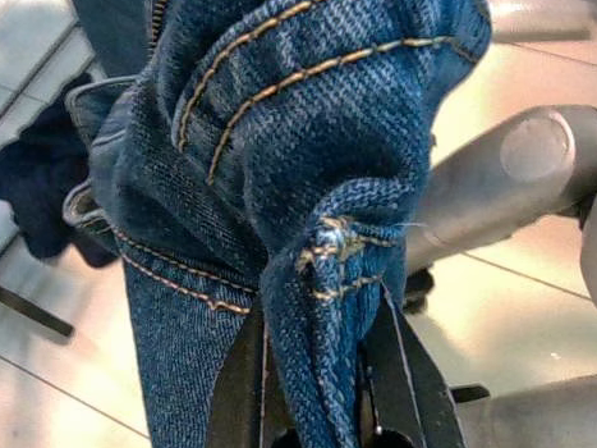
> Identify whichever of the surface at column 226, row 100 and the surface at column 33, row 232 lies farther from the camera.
the surface at column 33, row 232
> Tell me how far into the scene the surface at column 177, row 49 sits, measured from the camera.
around 0.084 m
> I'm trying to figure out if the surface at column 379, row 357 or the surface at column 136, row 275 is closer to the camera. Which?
the surface at column 379, row 357
